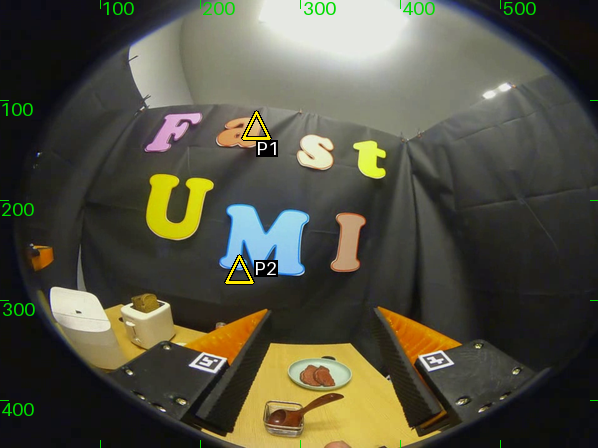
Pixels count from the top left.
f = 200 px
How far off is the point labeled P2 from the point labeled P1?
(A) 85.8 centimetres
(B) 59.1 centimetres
A
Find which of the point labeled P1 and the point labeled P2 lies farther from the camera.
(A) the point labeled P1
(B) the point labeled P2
A
